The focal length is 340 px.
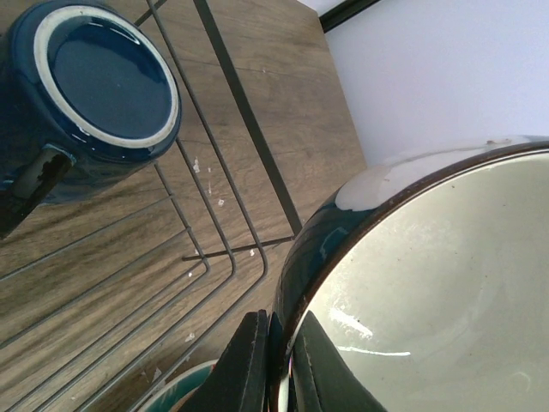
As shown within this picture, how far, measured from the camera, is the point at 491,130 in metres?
0.66

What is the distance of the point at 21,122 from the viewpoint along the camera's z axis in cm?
14.3

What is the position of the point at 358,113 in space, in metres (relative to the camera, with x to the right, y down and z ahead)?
(0.187, -0.222, 0.784)

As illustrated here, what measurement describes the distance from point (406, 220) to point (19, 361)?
0.738 ft

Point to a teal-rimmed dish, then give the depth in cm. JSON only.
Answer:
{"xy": [175, 393], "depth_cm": 23.1}

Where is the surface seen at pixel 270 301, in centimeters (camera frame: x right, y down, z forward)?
(-0.8, 10.5, 38.0)

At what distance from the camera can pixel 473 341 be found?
12.5cm

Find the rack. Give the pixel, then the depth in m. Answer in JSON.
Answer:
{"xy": [241, 99], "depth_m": 0.234}

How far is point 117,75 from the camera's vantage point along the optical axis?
0.17 metres

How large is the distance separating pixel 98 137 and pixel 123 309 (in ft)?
0.48

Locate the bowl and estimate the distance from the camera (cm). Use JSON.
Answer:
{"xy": [430, 284], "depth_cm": 11.9}

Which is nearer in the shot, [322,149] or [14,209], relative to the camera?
[14,209]

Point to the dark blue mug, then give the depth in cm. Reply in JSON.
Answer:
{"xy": [94, 87], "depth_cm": 15.6}

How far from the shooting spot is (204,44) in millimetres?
396

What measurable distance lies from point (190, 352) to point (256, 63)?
38.5 centimetres

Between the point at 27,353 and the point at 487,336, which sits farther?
the point at 27,353

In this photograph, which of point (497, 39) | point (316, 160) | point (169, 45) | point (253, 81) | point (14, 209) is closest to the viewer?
point (14, 209)

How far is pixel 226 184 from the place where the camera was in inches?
14.49

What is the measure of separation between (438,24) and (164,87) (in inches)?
26.90

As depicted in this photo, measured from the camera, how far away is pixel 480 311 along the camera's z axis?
0.12m

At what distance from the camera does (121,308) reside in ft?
0.80
